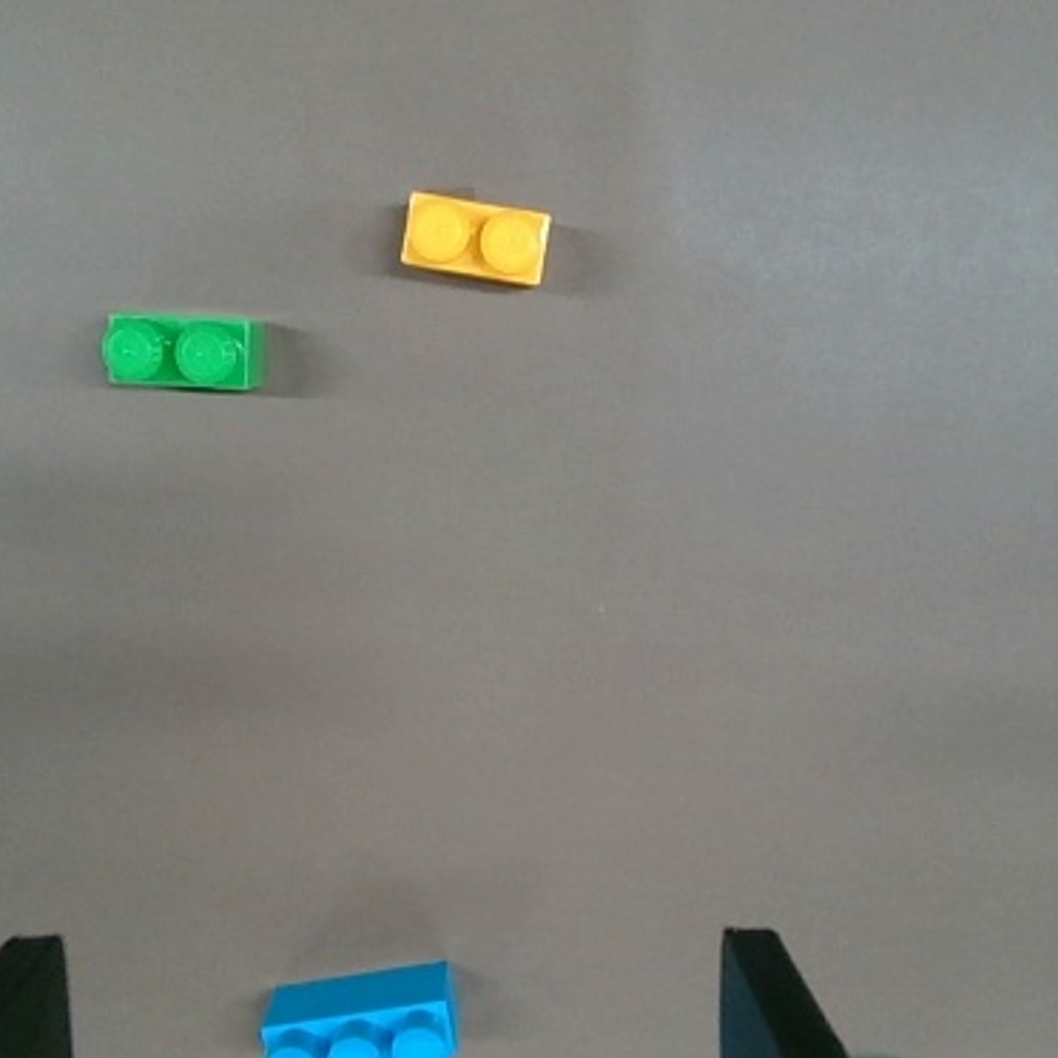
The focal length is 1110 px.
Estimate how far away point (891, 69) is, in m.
0.503
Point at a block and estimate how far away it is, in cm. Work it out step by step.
Location: (351, 1028)
Edges: (261, 1045), (455, 1016)
Apparent size = √((455 − 261)² + (1045 − 1016)²) = 196 px
True size ≈ 9.9 cm
Depth = focal length × true size / apparent size = 1110 × 9.9 / 196 = 56.1 cm
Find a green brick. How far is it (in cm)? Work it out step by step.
Location: (149, 351)
Edges: (103, 347), (262, 356)
Apparent size = √((262 − 103)² + (356 − 347)²) = 159 px
True size ≈ 6.9 cm
Depth = focal length × true size / apparent size = 1110 × 6.9 / 159 = 48.2 cm
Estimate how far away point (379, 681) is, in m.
0.553
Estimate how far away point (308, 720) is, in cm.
55.7
